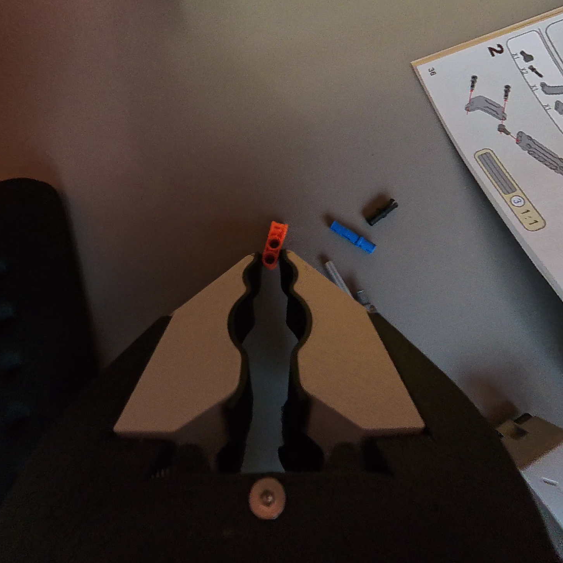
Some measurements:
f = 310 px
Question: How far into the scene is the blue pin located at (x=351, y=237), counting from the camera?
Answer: 0.152 metres

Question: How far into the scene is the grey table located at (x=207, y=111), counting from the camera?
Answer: 0.169 metres

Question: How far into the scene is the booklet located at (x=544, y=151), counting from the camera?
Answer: 0.156 metres

